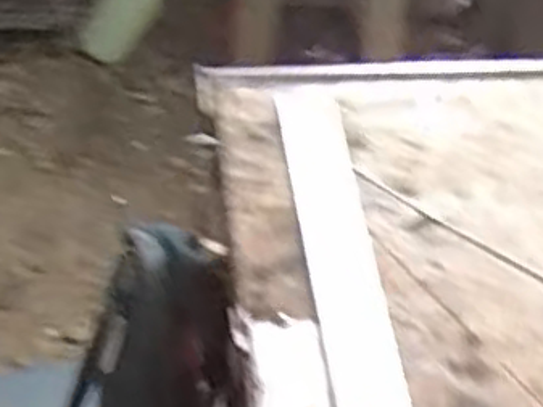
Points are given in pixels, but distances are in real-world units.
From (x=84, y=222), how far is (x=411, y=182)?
1.346 metres

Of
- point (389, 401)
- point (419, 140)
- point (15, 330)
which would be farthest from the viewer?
point (15, 330)

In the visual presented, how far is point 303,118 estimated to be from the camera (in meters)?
0.943

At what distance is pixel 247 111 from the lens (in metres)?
0.958

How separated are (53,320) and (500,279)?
1.263 meters

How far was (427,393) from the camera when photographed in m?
0.654

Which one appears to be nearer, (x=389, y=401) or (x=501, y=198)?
(x=389, y=401)

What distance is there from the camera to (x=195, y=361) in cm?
108.4

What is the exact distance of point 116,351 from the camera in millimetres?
1108

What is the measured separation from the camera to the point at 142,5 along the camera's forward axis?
2.517 metres

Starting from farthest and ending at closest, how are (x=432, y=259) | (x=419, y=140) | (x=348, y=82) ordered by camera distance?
(x=348, y=82), (x=419, y=140), (x=432, y=259)

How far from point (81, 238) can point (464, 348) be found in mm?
1447

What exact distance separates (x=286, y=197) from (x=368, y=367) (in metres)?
0.200

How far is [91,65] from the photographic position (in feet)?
8.574

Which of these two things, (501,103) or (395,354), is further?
(501,103)

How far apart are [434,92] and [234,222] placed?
0.307 m

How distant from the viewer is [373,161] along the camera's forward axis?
88.5 cm

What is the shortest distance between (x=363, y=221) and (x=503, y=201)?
0.127 m

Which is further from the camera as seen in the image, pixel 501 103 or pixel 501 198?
pixel 501 103

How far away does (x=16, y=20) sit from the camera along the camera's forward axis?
2661mm

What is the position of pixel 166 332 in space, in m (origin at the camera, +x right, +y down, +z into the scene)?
(-0.112, 0.140, 1.080)

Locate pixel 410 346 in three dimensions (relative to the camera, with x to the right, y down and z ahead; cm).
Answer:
(9.8, 10.2, 69.3)

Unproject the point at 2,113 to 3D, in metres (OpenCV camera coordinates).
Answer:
(-0.663, -0.223, 2.528)
